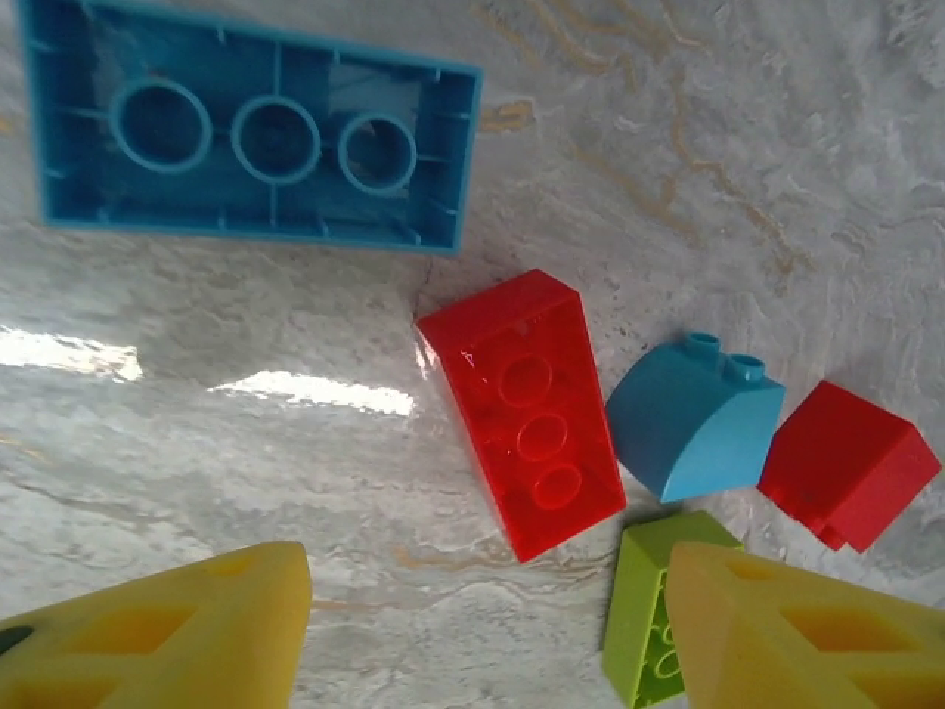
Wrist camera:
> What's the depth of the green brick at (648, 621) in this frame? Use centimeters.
about 17.5 cm
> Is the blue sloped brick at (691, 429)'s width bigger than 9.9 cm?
no
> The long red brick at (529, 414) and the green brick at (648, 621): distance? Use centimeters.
about 9.1 cm
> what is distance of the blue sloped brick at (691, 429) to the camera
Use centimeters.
about 13.7 cm
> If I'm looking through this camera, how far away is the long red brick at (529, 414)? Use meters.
about 0.129 m
